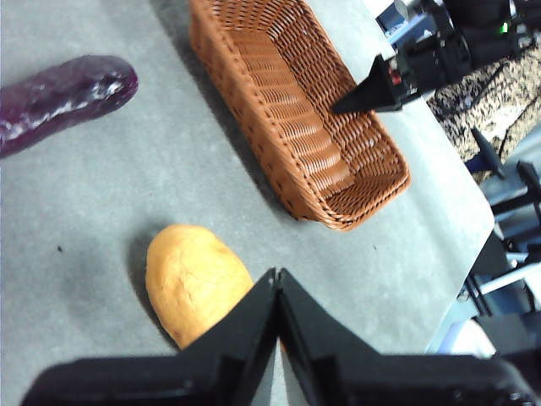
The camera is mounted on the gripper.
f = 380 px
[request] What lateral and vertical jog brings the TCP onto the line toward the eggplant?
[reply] About 13.7 centimetres to the left and 4.6 centimetres up.
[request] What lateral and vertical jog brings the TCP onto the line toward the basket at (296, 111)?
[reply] About 2.4 centimetres to the right and 1.4 centimetres up.
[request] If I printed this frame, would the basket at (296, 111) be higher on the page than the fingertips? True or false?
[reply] True.
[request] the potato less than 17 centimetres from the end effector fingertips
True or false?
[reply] true
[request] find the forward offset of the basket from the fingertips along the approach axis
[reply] Approx. 36.1 centimetres.
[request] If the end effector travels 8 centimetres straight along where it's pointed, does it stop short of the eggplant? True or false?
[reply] true
